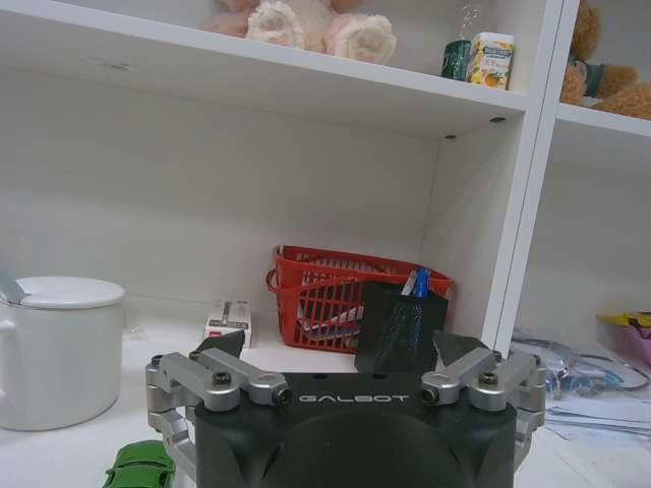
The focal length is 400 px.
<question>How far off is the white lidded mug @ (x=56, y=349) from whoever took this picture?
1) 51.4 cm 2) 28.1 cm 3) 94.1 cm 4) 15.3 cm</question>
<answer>2</answer>
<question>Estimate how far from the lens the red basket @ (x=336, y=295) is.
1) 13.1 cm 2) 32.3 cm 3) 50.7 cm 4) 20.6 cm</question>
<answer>3</answer>
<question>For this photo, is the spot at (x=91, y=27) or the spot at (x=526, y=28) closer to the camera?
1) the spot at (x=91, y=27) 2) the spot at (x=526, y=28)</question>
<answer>1</answer>
